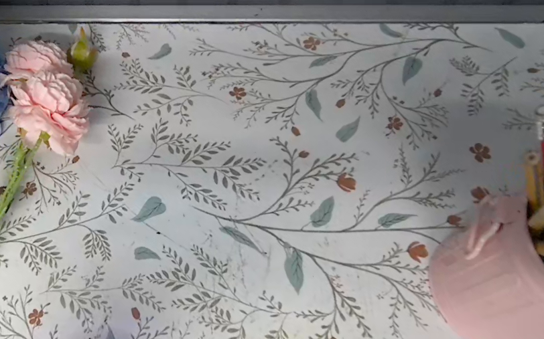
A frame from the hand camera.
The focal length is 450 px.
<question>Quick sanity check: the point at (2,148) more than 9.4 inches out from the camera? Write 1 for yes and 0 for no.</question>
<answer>1</answer>
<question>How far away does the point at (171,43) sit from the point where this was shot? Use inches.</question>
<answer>about 18.7 inches</answer>
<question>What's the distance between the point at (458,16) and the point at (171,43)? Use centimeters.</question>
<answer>about 29.3 centimeters</answer>
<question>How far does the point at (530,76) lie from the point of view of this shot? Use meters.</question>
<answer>about 0.514 meters</answer>
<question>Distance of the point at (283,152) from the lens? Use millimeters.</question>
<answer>about 441 millimeters</answer>
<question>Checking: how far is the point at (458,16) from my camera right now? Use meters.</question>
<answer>about 0.548 meters</answer>
